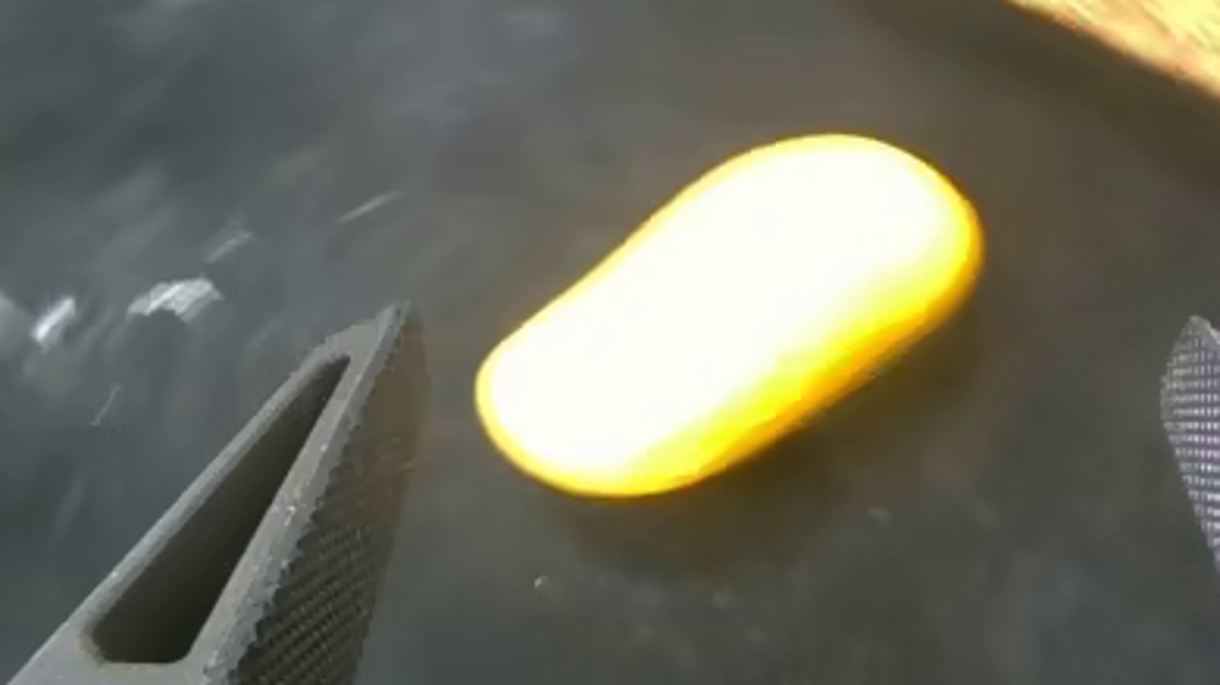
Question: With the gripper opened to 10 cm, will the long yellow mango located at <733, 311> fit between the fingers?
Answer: Yes.

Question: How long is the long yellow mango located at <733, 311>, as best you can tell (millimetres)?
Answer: I'd put the long yellow mango located at <733, 311> at 117 mm.

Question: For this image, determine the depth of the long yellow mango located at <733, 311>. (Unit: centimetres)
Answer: Maybe 23 cm.

